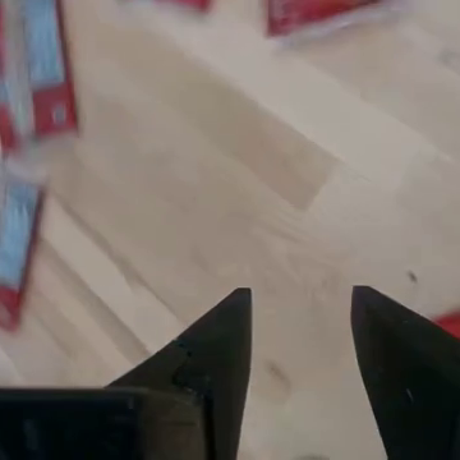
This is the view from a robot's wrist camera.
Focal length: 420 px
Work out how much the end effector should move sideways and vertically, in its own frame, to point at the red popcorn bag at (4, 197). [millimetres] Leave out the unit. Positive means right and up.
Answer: (-277, -59)
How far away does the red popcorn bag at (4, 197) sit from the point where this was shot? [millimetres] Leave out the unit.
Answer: 429
